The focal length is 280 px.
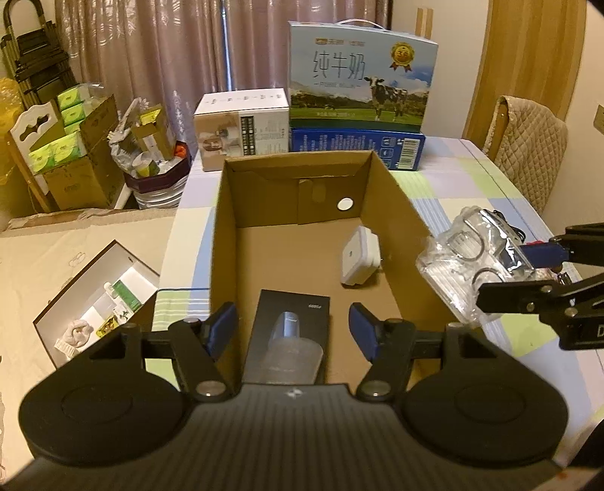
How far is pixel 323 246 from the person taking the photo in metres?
0.419

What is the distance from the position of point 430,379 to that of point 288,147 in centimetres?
53.1

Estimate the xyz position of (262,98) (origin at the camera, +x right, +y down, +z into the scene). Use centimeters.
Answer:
(-6.3, -28.2, 51.4)

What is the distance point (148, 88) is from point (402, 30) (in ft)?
4.482

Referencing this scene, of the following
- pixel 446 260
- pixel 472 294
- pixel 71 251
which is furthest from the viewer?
pixel 71 251

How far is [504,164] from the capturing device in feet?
2.275

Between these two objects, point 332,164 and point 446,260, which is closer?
point 446,260

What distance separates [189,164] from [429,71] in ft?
3.190

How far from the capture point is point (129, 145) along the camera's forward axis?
0.929 m

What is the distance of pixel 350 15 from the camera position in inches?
41.72

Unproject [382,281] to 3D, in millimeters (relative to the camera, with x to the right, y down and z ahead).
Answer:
(121, 58, 373)

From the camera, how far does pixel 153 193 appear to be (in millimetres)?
1003

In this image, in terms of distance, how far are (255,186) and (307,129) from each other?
19.2 centimetres

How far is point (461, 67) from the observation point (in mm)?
644

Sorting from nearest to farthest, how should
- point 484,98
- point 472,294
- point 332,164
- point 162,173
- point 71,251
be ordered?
1. point 472,294
2. point 332,164
3. point 484,98
4. point 71,251
5. point 162,173

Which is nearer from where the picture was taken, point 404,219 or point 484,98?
point 404,219

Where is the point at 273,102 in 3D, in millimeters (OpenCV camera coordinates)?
(-39, -259, 493)

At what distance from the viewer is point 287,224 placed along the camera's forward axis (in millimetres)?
448

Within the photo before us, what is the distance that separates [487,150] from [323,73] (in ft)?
2.081

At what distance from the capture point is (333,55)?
0.401 metres

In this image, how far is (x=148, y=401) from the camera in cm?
5.0

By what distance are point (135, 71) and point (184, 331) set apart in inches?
66.01

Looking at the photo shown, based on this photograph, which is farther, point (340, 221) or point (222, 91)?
point (222, 91)
